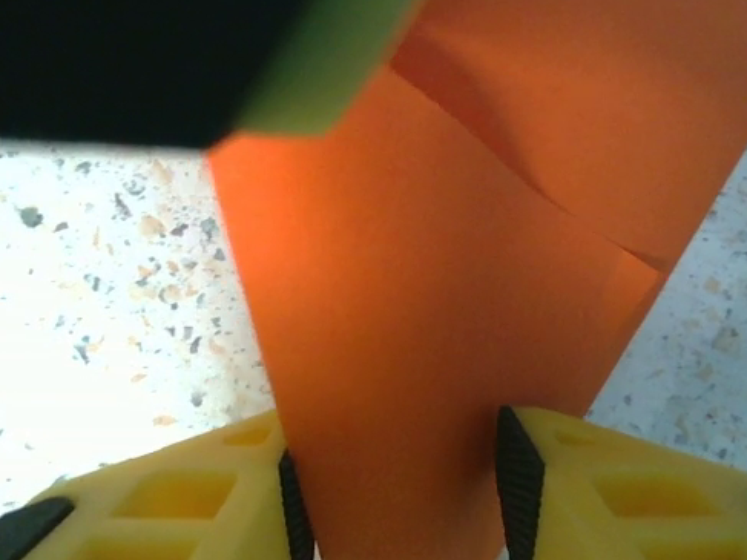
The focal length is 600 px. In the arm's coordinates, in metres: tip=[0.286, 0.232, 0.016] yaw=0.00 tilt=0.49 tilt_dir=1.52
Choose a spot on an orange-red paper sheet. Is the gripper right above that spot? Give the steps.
Orange-red paper sheet: at (454, 256)
Going straight down, the gripper lands at: (410, 436)
Offset right in the picture ~ 0.007 m
Offset up in the picture ~ 0.028 m
Picture right, in the arm's axes = (cos(yaw), sin(yaw)) = (cos(0.00), sin(0.00)) = (1.000, 0.000)
Picture up, in the arm's axes = (-sin(yaw), cos(yaw)) = (0.000, 1.000)
Move = offset right * picture right + offset up * picture up = 0.007 * (1.000, 0.000) + 0.028 * (0.000, 1.000) = (0.007, 0.028) m
New position = tip + move = (0.286, 0.232) + (0.007, 0.028) = (0.293, 0.260) m
Length of the move = sqrt(0.007**2 + 0.028**2) = 0.029 m
Lined up (within 0.02 m)? 0.029 >= 0.02, so no
